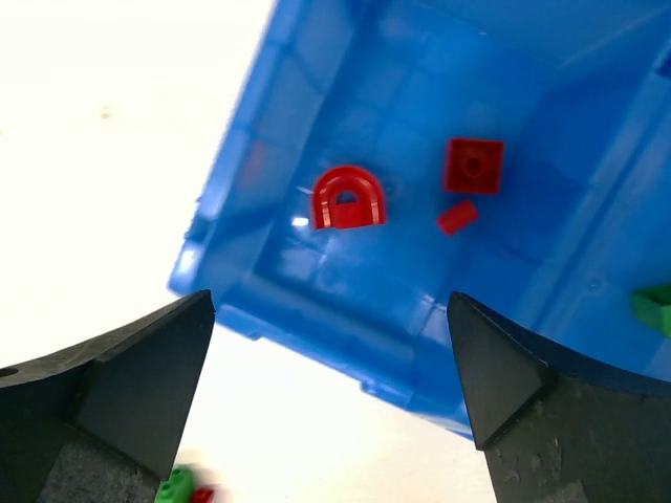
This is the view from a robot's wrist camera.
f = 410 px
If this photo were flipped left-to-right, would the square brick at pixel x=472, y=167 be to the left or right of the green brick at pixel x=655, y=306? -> right
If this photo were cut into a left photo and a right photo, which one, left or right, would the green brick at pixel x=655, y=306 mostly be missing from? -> left
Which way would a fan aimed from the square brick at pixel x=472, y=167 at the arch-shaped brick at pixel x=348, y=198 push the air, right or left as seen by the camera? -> left
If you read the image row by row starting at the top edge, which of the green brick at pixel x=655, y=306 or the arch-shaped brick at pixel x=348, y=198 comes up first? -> the arch-shaped brick
